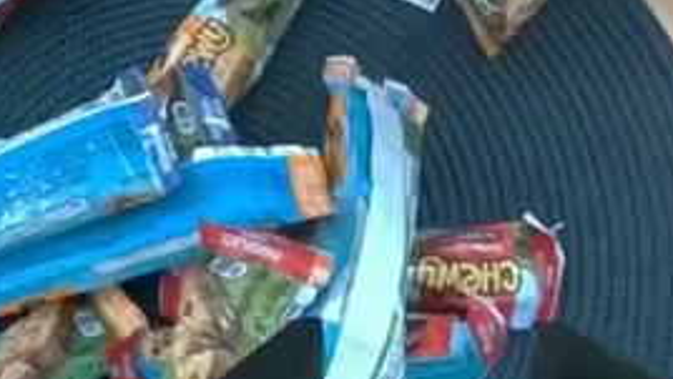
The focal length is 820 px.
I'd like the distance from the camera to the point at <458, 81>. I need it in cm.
around 30.3 cm
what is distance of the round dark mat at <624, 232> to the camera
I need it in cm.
around 28.0 cm
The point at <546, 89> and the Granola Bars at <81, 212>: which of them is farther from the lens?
the point at <546, 89>
